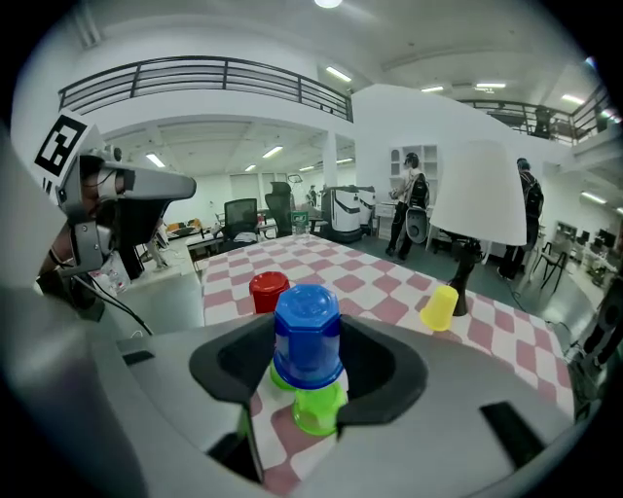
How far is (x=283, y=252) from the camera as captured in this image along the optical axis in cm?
65.7

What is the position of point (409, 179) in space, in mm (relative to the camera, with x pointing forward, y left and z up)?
(1791, -1473, 947)

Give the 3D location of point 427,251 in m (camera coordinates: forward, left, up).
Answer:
(2.199, -2.134, -0.122)

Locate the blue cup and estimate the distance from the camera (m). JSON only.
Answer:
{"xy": [307, 330], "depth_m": 0.073}

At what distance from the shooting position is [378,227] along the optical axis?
293.4cm

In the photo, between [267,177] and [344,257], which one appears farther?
[267,177]

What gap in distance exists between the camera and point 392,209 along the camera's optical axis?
7.818 ft

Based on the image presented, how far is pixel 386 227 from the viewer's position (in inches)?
109.25

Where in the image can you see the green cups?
(319, 409)

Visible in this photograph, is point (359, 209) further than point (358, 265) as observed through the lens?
Yes

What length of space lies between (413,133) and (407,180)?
55.75 inches

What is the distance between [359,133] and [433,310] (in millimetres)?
4201

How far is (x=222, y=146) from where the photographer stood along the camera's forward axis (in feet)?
11.02

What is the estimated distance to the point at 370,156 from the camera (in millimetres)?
3045

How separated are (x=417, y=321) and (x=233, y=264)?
0.63 m

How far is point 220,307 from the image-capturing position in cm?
33.2

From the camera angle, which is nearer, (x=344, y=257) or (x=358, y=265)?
(x=358, y=265)

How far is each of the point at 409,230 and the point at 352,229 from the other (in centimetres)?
108.6

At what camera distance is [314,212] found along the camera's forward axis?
9.283ft
